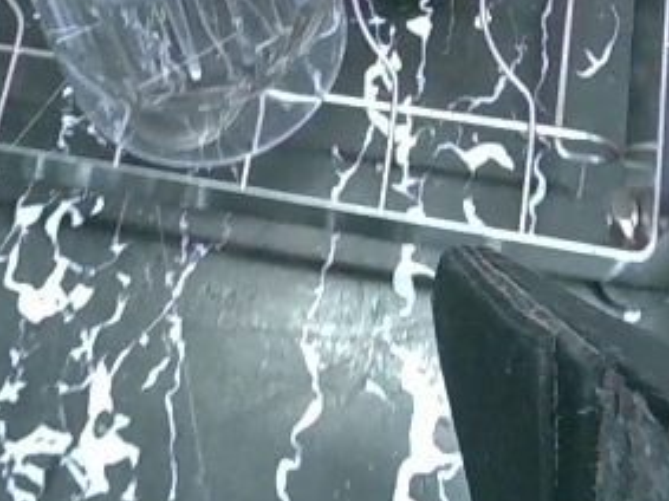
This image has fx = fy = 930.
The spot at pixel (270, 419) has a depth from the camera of 29 cm.
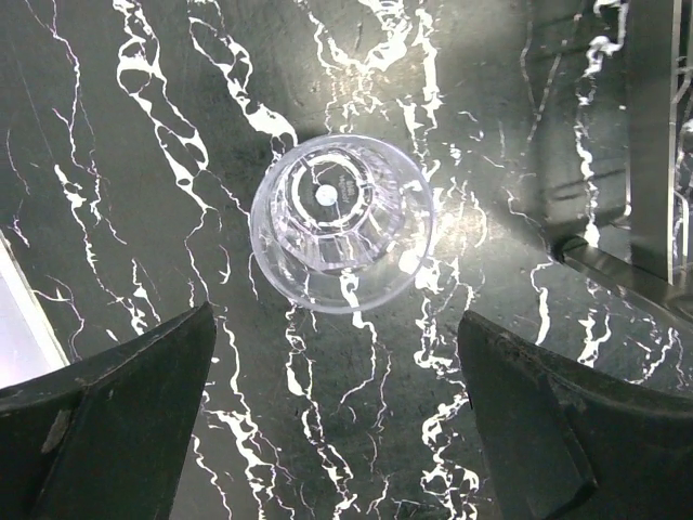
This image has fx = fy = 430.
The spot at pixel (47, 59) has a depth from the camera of 23 cm.
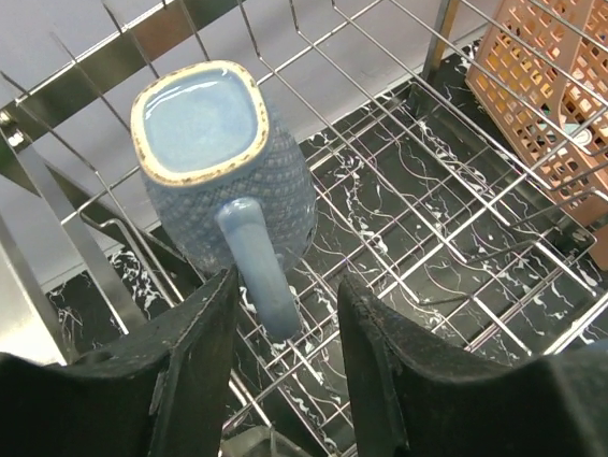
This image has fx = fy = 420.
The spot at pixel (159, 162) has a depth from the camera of 13 cm.
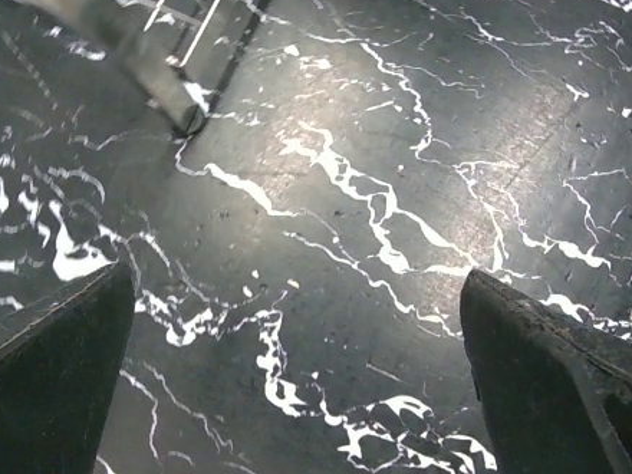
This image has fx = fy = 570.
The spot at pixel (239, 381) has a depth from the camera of 34 cm.
